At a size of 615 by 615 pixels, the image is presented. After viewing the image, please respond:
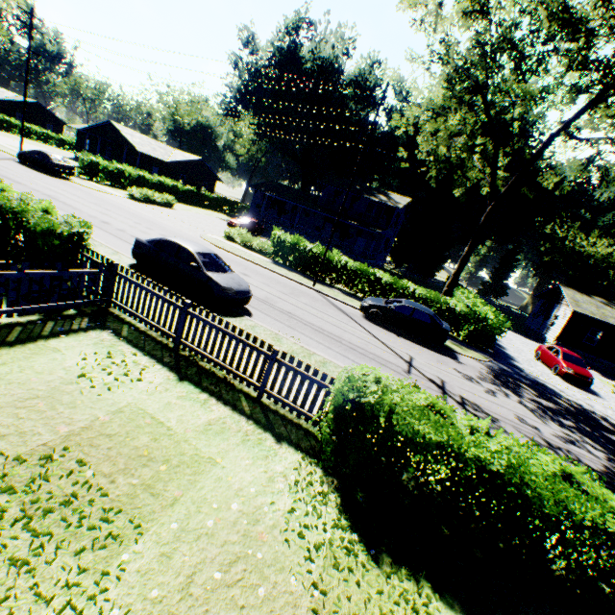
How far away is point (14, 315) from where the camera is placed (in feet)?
21.9

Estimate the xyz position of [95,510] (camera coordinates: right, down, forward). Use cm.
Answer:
(-255, 245, 370)

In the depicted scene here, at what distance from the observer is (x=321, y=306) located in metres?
16.3

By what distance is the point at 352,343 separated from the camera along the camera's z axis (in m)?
12.5

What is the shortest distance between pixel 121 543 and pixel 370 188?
44793 mm

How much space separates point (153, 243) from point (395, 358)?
10436mm

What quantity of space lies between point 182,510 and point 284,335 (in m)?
6.76

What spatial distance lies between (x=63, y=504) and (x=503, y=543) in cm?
627

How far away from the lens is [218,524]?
159 inches

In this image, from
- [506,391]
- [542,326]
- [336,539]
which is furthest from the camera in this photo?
[542,326]

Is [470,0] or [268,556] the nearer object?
[268,556]

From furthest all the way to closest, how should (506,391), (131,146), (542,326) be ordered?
(131,146) → (542,326) → (506,391)

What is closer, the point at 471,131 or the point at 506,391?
the point at 506,391

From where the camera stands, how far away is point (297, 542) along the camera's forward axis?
418 centimetres

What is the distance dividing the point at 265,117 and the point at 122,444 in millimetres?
62041

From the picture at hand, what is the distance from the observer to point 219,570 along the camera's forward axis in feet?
11.7

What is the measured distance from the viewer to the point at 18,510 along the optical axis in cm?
344

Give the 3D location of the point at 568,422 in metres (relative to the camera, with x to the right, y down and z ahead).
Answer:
(10.63, 4.68, 12.52)

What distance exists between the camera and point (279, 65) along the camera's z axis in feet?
163

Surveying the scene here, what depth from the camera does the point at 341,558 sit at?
4.18 meters

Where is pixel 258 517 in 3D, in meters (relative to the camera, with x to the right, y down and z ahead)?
(-0.70, 2.95, 4.32)

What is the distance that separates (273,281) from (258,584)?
49.7 feet

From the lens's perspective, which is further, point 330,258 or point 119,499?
point 330,258
